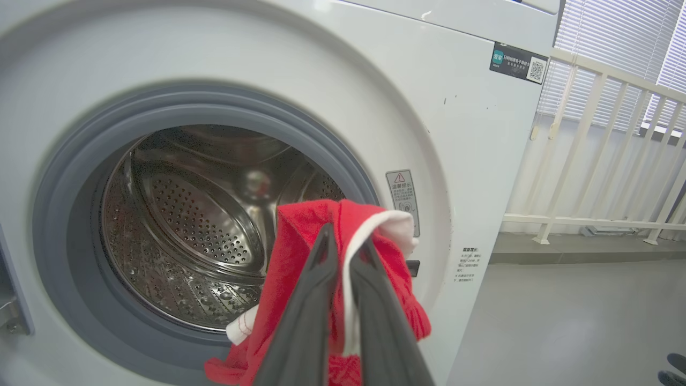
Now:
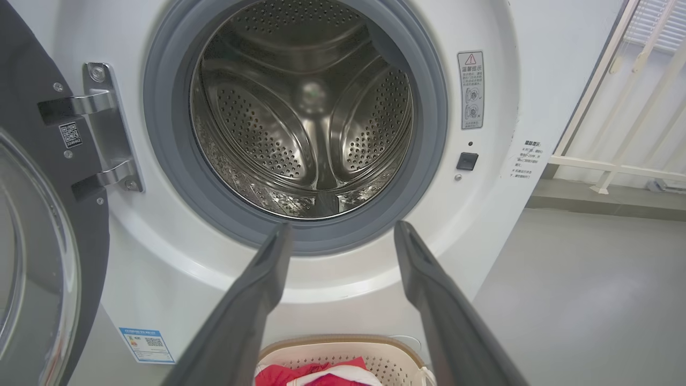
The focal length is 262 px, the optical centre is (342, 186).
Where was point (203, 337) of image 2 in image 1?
on the gripper
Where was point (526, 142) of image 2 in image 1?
[464, 249]
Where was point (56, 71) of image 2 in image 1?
out of view
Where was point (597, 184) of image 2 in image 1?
[538, 234]
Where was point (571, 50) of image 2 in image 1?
[492, 166]
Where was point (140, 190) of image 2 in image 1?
[27, 332]
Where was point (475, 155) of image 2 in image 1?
[416, 262]
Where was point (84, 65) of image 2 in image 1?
out of view
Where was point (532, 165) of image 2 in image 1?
[473, 269]
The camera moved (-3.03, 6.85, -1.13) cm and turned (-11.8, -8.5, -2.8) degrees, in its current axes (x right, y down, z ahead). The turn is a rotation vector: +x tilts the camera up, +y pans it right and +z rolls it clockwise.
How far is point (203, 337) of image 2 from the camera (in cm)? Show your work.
Match in image 1: it moves with the camera, so can't triangulate
Depth: about 5.8 cm
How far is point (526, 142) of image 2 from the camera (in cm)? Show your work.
Match in image 1: (464, 249)
Lens distortion: small
With the camera's turn undone = (464, 249) rotated by (11.8, 8.5, 2.8) degrees = (508, 204)
Parallax in y = 204 - 142 = 62 px
Pixels from centre = 204 - 186 = 18 px
Depth = (focal length * move down - pixels from centre * move ahead) / parallax = (262 * 6.85 - 18 * (-1.13)) / 62 = (1794.7 - (-20.34)) / 62 = 1815.04 / 62 = 29.3 cm
